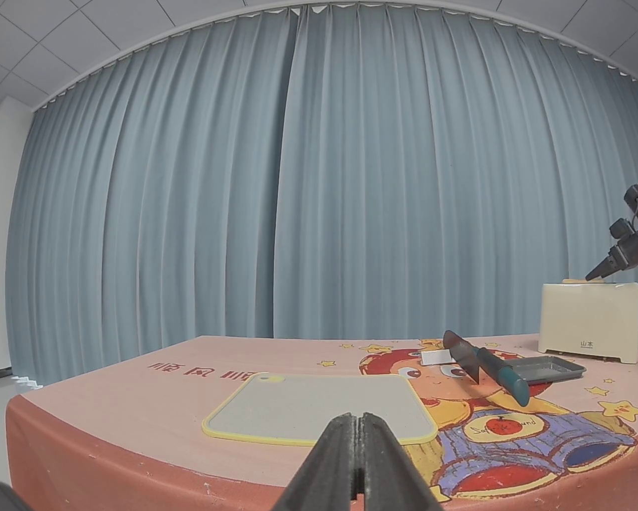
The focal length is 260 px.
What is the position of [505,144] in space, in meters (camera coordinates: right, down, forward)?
(1.012, -0.653, 1.185)

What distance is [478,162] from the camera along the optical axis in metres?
1.194

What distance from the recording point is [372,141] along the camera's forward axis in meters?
1.292

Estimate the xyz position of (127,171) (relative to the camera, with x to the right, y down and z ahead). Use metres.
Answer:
(-1.255, -0.574, 1.490)

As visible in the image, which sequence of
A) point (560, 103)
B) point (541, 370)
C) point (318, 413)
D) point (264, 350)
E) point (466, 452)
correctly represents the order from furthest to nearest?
point (560, 103), point (264, 350), point (541, 370), point (318, 413), point (466, 452)

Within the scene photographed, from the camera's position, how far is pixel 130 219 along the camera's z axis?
1443mm

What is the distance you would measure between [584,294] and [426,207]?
35.52 inches

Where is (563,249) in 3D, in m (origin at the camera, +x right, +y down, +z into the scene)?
(1.349, -0.076, 1.078)

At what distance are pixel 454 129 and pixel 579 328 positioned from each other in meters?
1.235

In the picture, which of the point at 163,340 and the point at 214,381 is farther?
the point at 163,340

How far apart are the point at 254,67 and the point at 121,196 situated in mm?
1156

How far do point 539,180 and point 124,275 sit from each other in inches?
97.76

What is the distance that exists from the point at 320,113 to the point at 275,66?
0.483 metres

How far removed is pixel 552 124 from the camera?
3.788ft

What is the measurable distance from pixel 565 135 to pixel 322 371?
1.946 meters

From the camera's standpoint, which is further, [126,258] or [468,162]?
[126,258]

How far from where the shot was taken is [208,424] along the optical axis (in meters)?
0.239

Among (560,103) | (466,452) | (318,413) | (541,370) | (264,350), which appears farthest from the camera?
(560,103)

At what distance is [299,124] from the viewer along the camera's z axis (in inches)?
52.68

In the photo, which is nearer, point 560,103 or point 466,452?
point 466,452

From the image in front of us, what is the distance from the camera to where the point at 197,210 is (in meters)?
1.355

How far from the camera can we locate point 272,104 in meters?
1.377

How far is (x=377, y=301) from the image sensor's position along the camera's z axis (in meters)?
1.186
